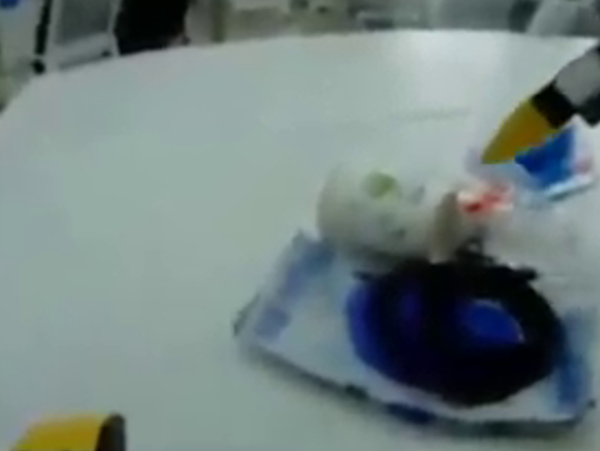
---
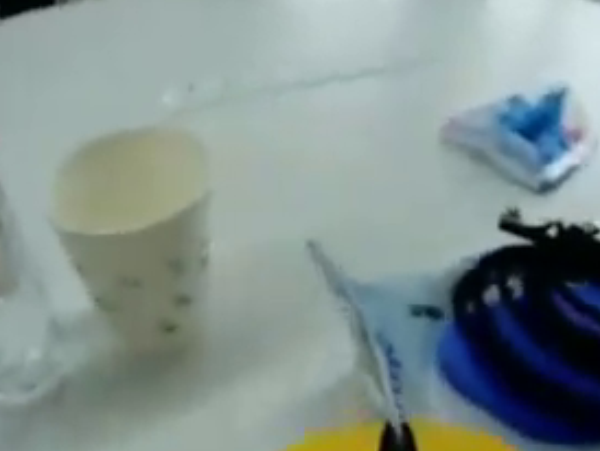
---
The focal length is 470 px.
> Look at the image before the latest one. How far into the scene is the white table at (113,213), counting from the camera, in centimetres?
approx. 41.6 centimetres
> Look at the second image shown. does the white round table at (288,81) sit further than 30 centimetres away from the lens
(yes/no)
yes
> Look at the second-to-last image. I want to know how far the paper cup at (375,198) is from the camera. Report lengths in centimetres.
approx. 30.5 centimetres
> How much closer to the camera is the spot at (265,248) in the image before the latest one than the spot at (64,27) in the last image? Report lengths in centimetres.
25.3 centimetres
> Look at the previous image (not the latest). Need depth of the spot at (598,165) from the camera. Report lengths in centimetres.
approx. 47.8 centimetres
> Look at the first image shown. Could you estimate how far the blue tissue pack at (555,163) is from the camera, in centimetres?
approx. 44.7 centimetres
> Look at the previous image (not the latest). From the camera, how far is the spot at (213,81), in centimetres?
approx. 75.6 centimetres
